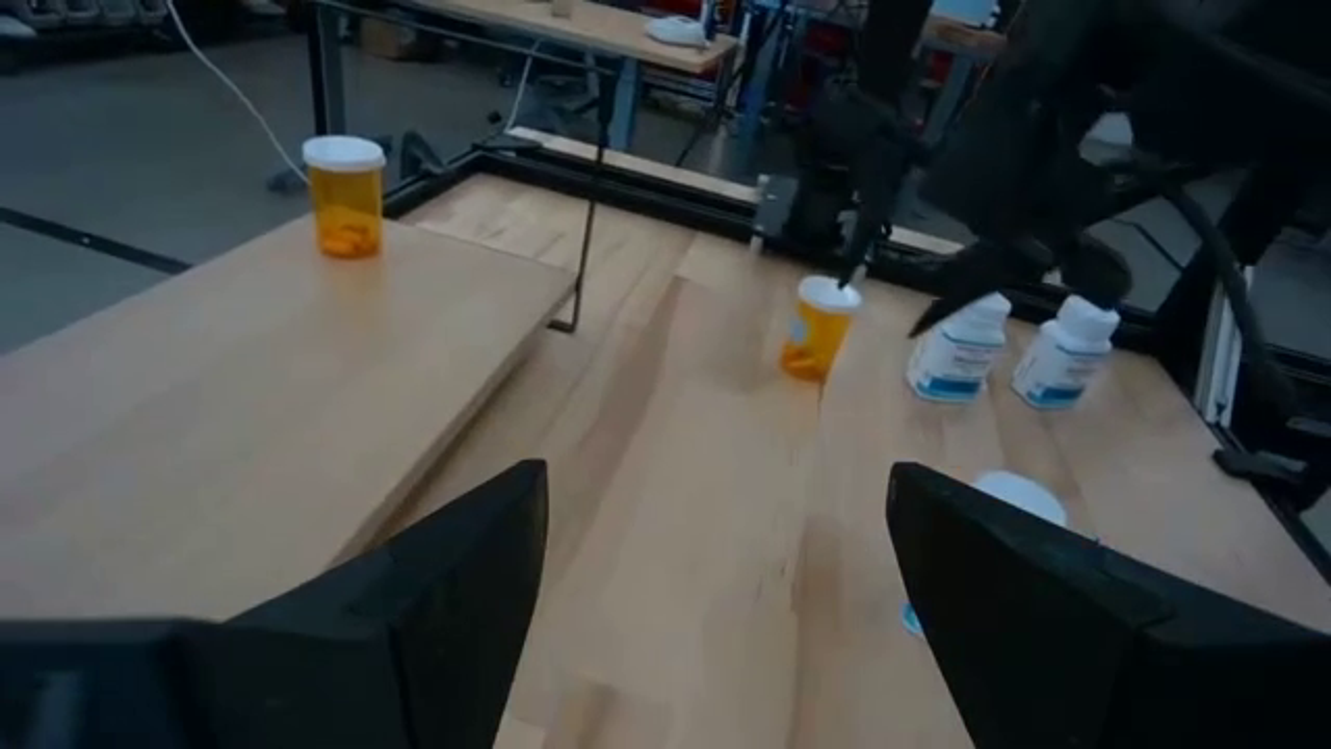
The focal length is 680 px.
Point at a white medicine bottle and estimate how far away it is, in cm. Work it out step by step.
Position in the image: (1069, 350)
Opposite edges: (1038, 335), (1095, 373)
Apparent span = sqrt((1095 - 1038)^2 + (373 - 335)^2) = 69 px
True span ≈ 5.1 cm
Depth = focal length * true span / apparent span = 680 * 5.1 / 69 = 50.3 cm
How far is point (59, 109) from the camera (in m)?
2.686
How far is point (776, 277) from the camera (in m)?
0.646
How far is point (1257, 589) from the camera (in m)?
0.409
